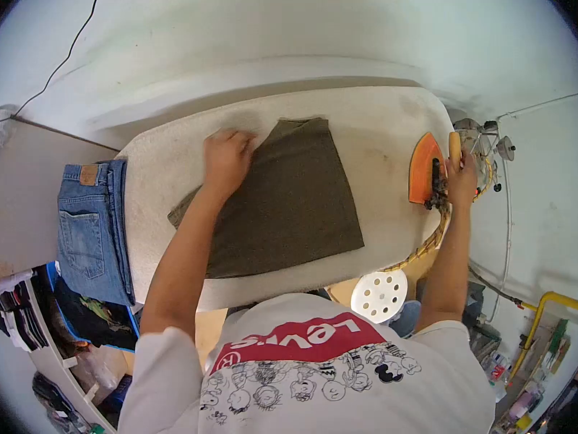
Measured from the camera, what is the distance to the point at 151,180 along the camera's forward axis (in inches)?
16.73

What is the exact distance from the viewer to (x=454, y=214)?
0.35 m

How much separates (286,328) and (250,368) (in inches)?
3.89

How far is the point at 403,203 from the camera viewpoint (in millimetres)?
494

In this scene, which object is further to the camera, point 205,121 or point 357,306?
point 357,306

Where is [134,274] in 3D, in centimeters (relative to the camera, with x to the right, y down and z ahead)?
(-37.7, 14.3, 43.5)

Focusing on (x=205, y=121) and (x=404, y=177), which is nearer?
(x=205, y=121)

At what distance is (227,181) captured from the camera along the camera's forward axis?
0.34 m

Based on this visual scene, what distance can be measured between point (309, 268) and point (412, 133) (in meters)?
0.43

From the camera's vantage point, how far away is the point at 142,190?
427 millimetres

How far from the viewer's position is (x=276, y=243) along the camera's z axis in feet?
1.49

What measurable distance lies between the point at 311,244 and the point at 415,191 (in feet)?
0.95

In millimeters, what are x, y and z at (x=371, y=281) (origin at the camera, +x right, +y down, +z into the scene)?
(362, 286, 903)

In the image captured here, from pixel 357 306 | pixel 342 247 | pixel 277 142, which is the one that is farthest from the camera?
pixel 357 306

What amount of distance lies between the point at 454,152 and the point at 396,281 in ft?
2.31

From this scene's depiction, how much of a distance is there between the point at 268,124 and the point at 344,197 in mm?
228

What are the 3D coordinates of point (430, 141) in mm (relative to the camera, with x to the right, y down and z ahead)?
(374, -198, 472)

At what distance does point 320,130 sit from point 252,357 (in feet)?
1.39

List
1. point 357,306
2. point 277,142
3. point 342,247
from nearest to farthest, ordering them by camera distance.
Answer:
point 277,142, point 342,247, point 357,306

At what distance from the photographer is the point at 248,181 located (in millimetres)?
433

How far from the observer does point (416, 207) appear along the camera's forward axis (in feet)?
1.63

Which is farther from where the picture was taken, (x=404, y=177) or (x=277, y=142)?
(x=404, y=177)

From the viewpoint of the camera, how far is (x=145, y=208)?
1.401 feet
